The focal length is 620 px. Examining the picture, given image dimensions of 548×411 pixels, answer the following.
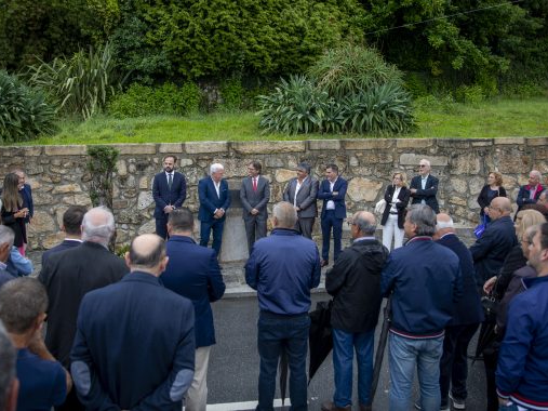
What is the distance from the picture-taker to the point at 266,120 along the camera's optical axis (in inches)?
507

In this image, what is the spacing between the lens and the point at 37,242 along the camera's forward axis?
11.5m

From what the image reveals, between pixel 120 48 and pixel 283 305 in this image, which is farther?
pixel 120 48

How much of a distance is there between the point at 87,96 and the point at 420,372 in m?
10.5

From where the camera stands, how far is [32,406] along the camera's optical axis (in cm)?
313

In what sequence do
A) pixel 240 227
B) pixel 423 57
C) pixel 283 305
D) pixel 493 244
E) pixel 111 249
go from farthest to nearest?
pixel 423 57 → pixel 240 227 → pixel 111 249 → pixel 493 244 → pixel 283 305

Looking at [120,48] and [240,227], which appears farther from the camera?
[120,48]

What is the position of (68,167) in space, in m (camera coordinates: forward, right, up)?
(11.40, -3.76, 0.70)

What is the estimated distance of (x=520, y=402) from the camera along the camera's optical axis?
13.2 feet

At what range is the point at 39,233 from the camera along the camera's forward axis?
1146cm

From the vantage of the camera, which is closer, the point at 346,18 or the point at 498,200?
the point at 498,200

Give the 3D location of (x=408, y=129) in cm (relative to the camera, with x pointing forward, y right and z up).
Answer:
(1309, 283, 161)

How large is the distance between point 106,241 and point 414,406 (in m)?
3.28

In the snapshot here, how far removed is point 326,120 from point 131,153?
4000 mm

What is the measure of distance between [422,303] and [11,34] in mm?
12258

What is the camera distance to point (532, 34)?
18.3 m

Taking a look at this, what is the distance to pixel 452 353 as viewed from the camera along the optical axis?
5.74m

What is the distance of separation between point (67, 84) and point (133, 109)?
1.44 meters

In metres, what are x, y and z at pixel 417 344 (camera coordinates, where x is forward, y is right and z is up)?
(5.07, 1.17, -1.13)

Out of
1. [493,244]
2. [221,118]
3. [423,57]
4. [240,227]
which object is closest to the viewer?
[493,244]

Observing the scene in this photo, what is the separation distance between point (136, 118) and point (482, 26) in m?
9.63

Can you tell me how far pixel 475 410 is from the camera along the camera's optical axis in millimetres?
5828

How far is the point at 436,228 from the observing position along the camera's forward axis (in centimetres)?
532
